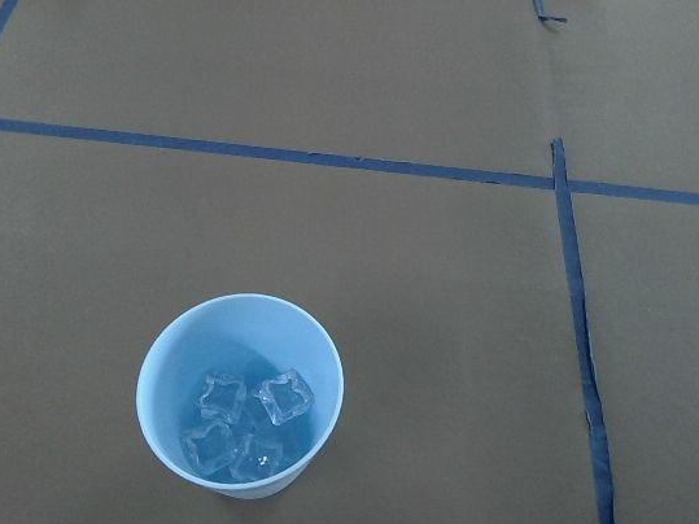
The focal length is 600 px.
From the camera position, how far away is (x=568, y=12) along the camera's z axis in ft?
1.624

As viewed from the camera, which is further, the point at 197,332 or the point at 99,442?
the point at 99,442

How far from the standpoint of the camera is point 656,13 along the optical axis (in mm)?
504

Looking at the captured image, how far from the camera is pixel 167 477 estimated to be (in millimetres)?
286

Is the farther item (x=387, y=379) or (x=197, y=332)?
(x=387, y=379)

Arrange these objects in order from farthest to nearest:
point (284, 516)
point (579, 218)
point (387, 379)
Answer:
point (579, 218)
point (387, 379)
point (284, 516)

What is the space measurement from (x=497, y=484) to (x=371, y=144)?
22.5 cm

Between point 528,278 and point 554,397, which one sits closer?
point 554,397

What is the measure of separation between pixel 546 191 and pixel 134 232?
261 millimetres

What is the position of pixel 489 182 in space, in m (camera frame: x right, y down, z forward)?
(0.092, -0.052, 0.398)

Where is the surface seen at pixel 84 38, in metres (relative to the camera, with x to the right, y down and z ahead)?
(-0.191, -0.162, 0.435)

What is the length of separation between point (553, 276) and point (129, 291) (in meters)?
0.247

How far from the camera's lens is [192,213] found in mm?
365

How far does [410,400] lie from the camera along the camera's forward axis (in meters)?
0.316

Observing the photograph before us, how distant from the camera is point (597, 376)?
1.089ft

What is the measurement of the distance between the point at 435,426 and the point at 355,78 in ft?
0.831

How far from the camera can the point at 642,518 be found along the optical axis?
0.295 meters

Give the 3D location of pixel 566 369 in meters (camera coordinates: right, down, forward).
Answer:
(0.119, 0.059, 0.333)

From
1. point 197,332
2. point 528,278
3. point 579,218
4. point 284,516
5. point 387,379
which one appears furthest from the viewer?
point 579,218

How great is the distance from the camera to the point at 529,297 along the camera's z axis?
1.163ft

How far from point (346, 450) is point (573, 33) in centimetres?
37.5

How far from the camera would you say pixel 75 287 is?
333 mm

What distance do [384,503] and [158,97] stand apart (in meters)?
0.298
